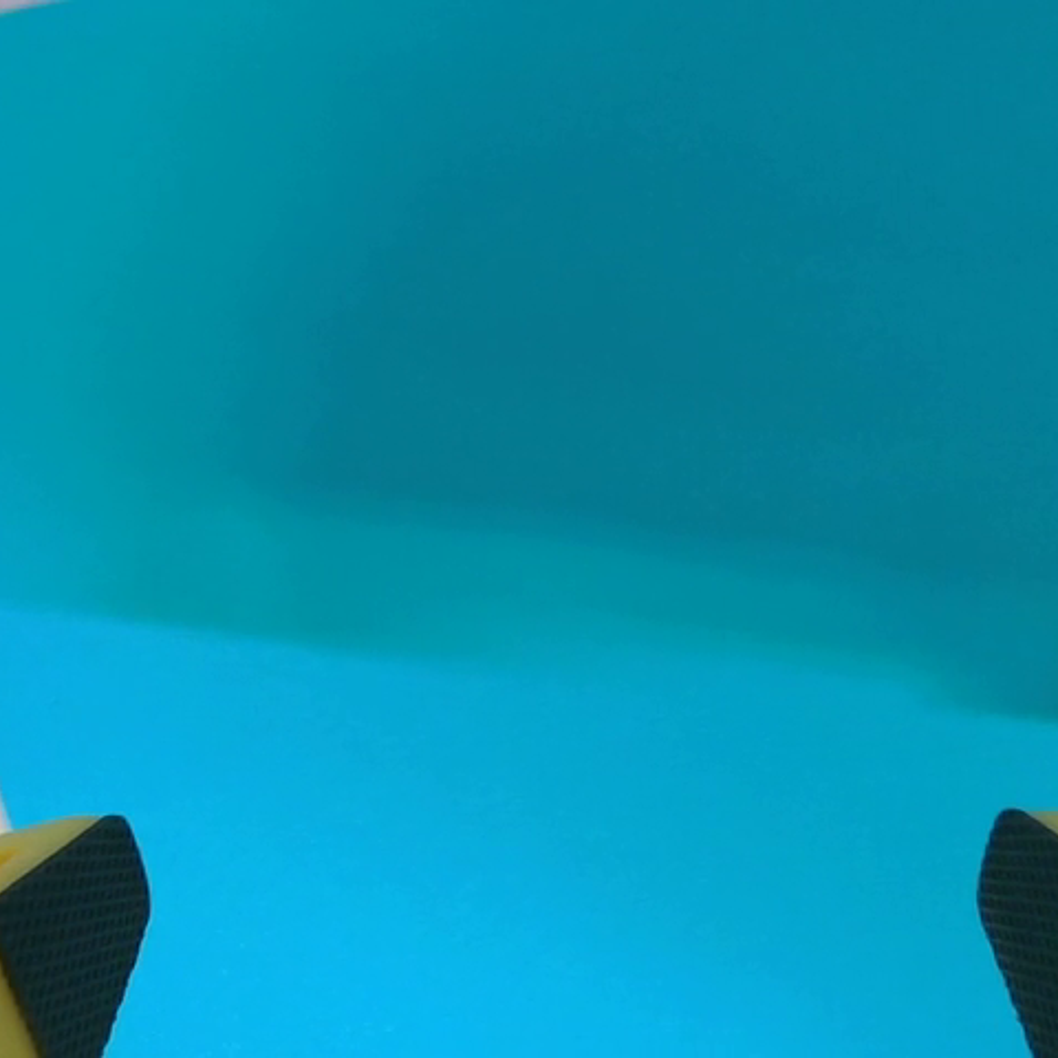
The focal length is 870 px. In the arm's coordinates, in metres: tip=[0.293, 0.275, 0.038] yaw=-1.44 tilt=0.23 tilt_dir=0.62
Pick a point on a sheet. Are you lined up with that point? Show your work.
Sheet: at (580, 552)
Spot straight below the gripper: (581, 738)
Offset right in the picture ≈ 0.001 m
Offset up in the picture ≈ 0.027 m
Picture right, in the arm's axes = (cos(yaw), sin(yaw)) = (cos(-1.44), sin(-1.44)) = (0.130, -0.991)
Picture up, in the arm's axes = (-sin(yaw), cos(yaw)) = (0.991, 0.130)
Move = offset right · picture right + offset up · picture up = 0.001 · (0.130, -0.991) + 0.027 · (0.991, 0.130) = (0.027, 0.003) m
New position = tip + move = (0.293, 0.275) + (0.027, 0.003) = (0.320, 0.278) m
Distance to move = √(0.027² + 0.003²) = 0.027 m
Lined up (within 0.02 m)? 0.027 ≥ 0.02, so no
